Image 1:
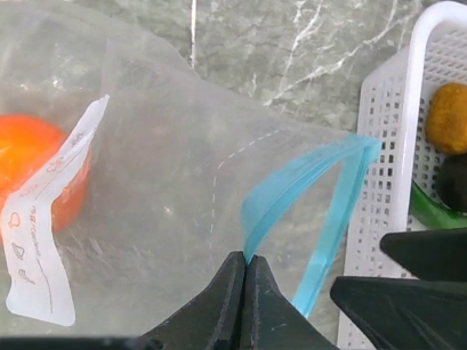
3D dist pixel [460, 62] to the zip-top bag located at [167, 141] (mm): 271
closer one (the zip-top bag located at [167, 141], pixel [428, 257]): pixel [428, 257]
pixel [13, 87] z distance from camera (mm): 306
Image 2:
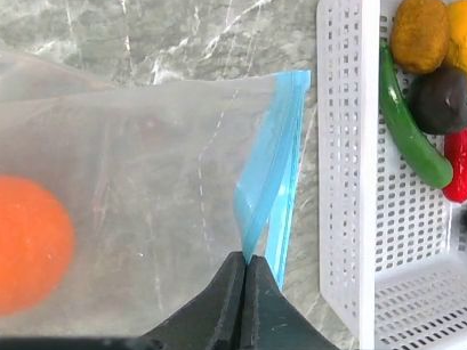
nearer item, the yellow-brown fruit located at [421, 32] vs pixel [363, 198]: pixel [363, 198]
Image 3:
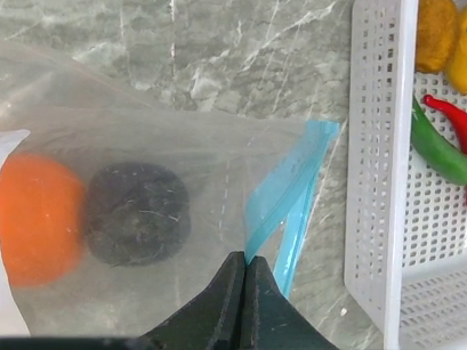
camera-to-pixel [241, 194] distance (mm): 374
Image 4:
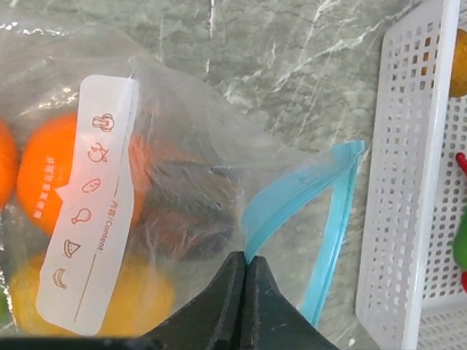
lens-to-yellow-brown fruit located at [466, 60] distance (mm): 381
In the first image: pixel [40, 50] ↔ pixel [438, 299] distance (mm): 285
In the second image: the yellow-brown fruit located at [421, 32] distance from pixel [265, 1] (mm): 139
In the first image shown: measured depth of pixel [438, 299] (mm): 184
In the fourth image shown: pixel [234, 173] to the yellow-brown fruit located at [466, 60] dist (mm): 226
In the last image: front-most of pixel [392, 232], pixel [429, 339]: pixel [392, 232]
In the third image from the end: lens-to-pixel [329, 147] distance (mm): 376
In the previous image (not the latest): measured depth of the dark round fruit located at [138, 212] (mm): 338
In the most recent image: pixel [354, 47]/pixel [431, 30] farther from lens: pixel [354, 47]
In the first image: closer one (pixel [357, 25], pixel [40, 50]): pixel [40, 50]
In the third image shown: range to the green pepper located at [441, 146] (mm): 419
